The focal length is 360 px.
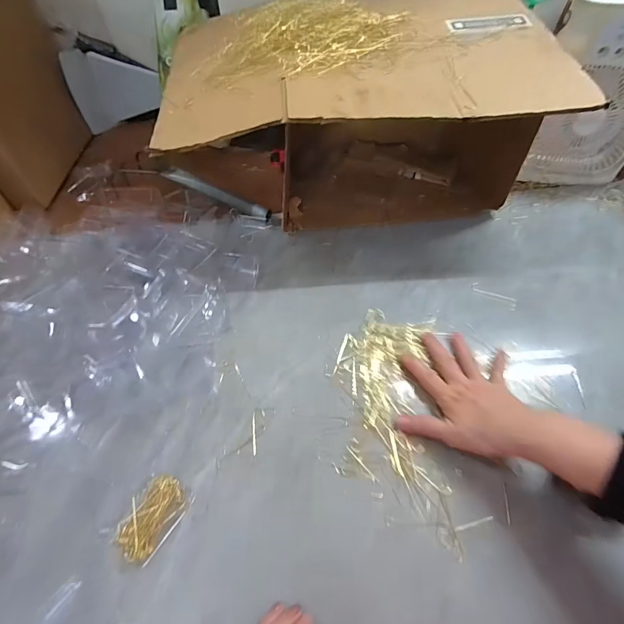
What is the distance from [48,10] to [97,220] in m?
0.524

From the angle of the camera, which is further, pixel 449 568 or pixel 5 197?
pixel 5 197

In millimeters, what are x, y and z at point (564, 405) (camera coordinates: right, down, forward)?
(292, 109, 418)

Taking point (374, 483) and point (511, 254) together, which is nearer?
point (374, 483)

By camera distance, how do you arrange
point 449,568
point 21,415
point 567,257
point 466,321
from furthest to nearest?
point 567,257
point 466,321
point 21,415
point 449,568

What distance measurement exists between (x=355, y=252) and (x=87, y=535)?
1.573 feet

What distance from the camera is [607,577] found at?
31.1cm

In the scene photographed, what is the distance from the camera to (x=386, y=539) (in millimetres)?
333

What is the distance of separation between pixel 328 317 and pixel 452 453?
220 millimetres

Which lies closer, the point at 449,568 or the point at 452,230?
the point at 449,568

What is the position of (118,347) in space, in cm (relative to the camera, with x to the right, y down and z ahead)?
(-24.7, 4.6, 44.4)

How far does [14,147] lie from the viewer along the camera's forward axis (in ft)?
1.981

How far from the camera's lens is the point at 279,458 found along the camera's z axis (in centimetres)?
37.8

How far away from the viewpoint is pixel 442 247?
1.885 feet

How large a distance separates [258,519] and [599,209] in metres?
0.723

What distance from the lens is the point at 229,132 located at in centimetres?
41.2

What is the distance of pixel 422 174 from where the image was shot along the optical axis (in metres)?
0.678

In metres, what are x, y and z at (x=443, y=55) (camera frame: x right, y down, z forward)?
(0.172, -0.337, 0.490)

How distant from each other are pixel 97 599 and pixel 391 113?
567mm

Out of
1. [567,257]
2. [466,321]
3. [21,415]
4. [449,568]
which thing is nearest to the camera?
[449,568]

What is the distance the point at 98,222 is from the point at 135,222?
0.168 feet

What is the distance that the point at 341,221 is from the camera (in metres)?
0.600

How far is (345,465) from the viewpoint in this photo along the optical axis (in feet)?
1.217
